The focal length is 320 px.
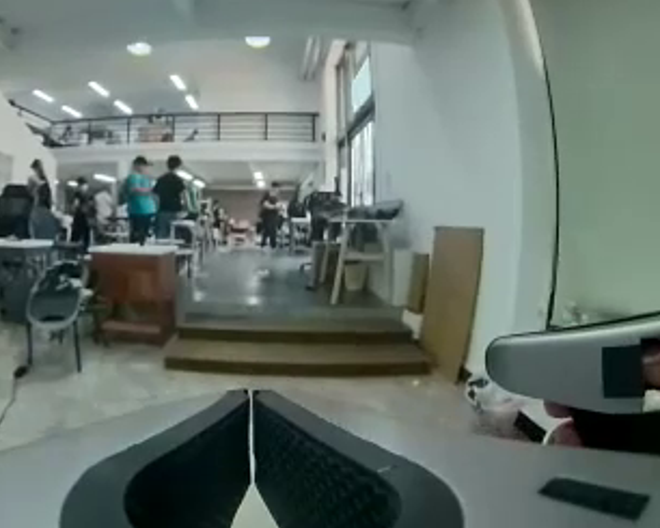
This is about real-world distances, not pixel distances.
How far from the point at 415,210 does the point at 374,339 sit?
1.21m

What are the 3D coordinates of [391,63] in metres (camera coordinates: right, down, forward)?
(0.747, -2.114, 3.167)

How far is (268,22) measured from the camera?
7.354 ft

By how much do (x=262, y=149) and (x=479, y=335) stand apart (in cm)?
397.4

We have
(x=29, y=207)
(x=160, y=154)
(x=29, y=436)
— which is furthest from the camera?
(x=160, y=154)

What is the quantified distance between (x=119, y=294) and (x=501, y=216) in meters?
2.57

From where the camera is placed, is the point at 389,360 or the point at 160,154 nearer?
the point at 389,360

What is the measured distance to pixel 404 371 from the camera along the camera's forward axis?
7.369 feet

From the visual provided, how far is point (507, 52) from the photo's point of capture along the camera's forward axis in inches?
60.50

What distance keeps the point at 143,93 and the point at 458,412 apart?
5.54m

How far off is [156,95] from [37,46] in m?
2.50

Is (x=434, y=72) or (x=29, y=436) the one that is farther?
(x=434, y=72)

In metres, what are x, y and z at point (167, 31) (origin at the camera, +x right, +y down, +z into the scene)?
(-1.281, -1.971, 2.072)

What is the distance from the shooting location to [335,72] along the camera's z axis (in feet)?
15.49

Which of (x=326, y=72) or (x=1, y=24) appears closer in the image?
(x=1, y=24)

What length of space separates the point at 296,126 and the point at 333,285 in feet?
8.71

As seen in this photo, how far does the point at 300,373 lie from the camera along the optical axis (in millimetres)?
2126

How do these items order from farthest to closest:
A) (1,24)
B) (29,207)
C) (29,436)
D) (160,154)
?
(160,154)
(29,207)
(1,24)
(29,436)

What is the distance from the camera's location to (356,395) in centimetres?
194.8

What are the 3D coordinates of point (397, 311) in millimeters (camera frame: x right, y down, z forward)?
(603, 420, 2941)

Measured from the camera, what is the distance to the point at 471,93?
1951 millimetres

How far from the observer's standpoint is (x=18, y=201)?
2684mm

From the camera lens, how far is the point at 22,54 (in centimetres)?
177.4
